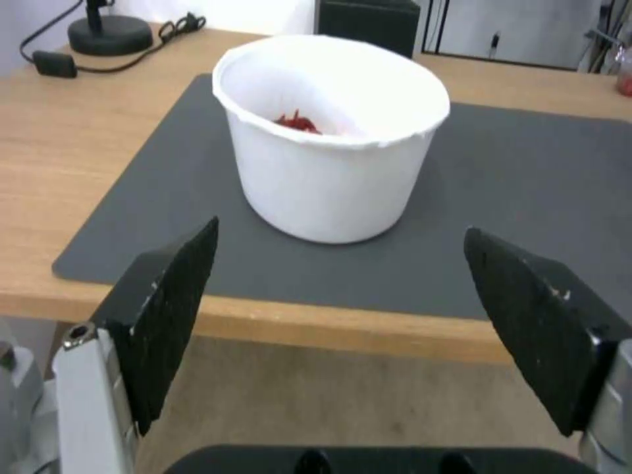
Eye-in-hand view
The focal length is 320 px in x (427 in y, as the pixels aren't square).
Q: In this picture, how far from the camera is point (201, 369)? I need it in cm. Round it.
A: 111 cm
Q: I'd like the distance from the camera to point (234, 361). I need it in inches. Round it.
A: 45 in
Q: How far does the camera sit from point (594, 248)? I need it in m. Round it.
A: 0.33 m
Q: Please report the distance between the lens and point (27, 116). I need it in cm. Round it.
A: 41 cm
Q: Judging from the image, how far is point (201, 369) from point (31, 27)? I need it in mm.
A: 832 mm
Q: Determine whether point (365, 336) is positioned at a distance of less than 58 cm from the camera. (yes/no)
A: yes
